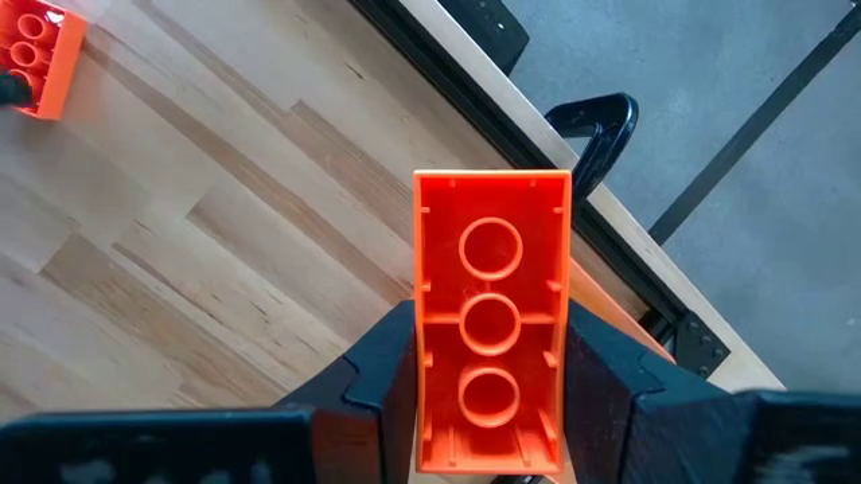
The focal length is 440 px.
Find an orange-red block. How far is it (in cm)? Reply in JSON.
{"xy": [491, 215], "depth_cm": 9.1}
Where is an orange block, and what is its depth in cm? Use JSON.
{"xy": [43, 31], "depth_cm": 25.3}
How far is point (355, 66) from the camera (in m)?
0.305
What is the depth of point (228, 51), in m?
0.288
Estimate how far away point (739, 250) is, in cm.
144.8
